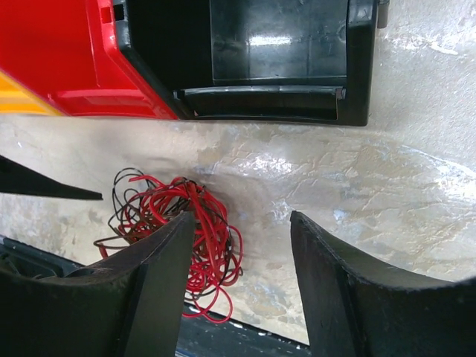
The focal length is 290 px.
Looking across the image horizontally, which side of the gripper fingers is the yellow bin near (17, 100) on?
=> left
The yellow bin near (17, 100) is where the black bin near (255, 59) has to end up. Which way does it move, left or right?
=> left
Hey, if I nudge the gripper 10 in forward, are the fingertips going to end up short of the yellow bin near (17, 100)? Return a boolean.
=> false
